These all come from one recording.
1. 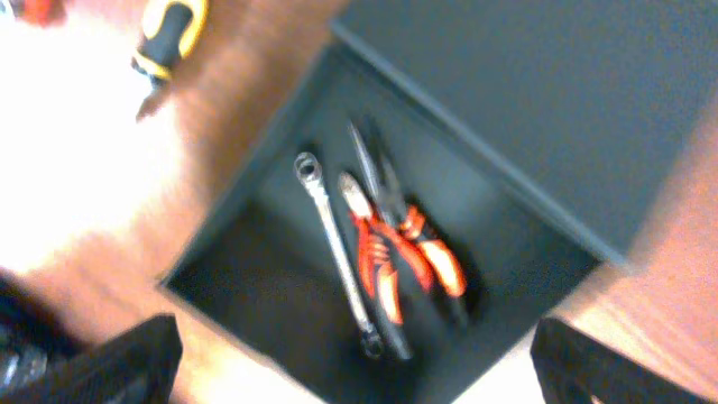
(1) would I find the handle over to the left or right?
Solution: left
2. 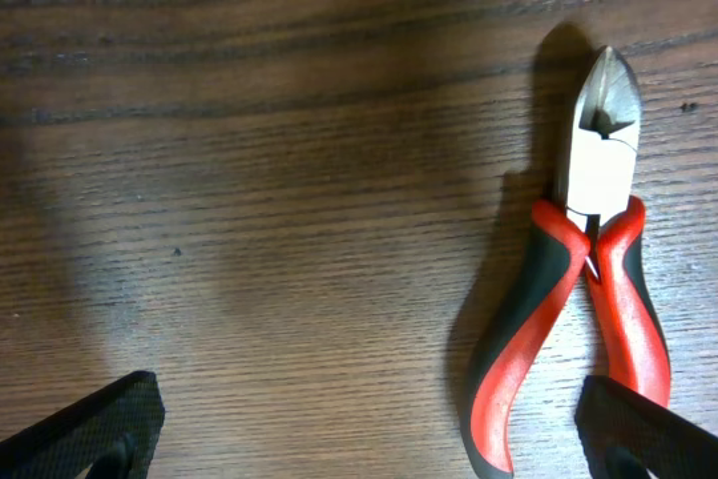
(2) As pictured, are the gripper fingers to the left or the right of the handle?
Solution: left
